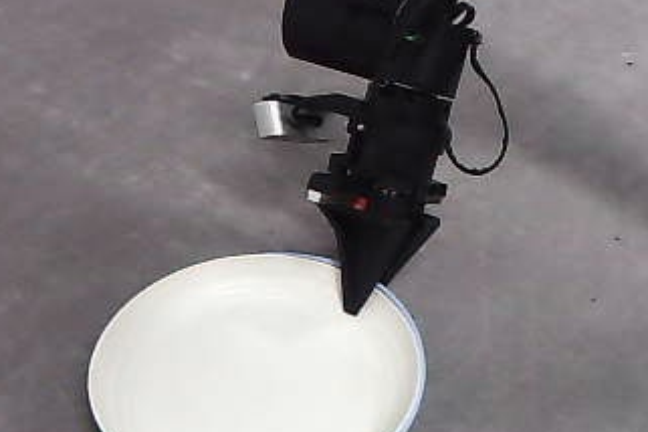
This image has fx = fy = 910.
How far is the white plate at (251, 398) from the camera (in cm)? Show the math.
Real size ≈ 20.8 cm
Edges: (89, 383), (422, 383)
Size in pixels = 422 - 89 = 333 px
Depth = focal length × real size / size in pixels = 910 × 20.8 / 333 = 56.8 cm
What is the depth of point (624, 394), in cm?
62.1
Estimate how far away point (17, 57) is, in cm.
82.9
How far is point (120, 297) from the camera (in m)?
0.65
